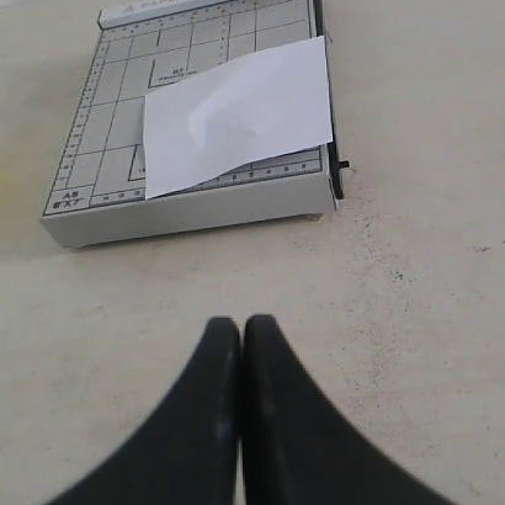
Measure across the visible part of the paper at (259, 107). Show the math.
Real size ≈ 12.1 cm
Edge pixels: (144, 145), (328, 85)
Size in pixels = √((328 − 144)² + (145 − 85)²) = 194 px
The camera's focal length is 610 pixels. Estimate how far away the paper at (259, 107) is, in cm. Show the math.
Distance = focal length × real size ÷ size in pixels = 610 × 12.1 ÷ 194 = 38.0 cm
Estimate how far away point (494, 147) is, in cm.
36.2
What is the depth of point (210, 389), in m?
0.087
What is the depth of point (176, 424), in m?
0.079
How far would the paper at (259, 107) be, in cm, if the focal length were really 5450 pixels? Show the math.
Distance = focal length × real size ÷ size in pixels = 5450 × 12.1 ÷ 194 = 339.9 cm
